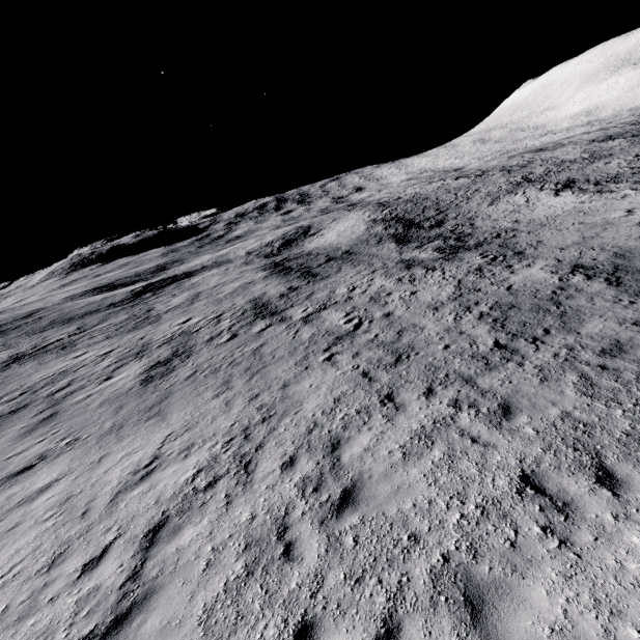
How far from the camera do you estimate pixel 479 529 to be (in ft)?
16.1

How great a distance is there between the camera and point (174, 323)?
26.1m

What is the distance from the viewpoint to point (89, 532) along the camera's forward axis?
7.22 m

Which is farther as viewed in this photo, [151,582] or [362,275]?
[362,275]

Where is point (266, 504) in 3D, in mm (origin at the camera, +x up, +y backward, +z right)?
(-3696, -6600, -1085)

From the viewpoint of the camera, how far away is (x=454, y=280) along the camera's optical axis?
18.7m

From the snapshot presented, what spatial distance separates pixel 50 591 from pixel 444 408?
875 cm

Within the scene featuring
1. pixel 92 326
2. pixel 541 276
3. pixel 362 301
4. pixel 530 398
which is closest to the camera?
pixel 530 398

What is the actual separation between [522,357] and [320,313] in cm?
1135

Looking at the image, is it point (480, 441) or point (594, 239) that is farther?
point (594, 239)

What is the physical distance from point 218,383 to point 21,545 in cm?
722

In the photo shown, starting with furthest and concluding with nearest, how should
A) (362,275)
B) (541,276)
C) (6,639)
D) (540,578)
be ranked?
(362,275), (541,276), (6,639), (540,578)

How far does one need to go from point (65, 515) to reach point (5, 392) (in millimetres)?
18410

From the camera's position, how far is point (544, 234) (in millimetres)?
24151

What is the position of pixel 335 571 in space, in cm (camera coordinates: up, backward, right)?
(-370, -487, 23)

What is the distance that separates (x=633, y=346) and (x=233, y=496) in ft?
34.5

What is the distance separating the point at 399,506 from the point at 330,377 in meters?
6.02

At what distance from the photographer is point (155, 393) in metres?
14.4

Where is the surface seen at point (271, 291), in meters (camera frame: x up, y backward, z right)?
(2.33, -27.55, -4.08)

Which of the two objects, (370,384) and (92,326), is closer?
(370,384)

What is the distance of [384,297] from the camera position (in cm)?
1913

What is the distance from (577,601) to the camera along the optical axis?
3.77 metres

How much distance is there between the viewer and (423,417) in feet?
26.2
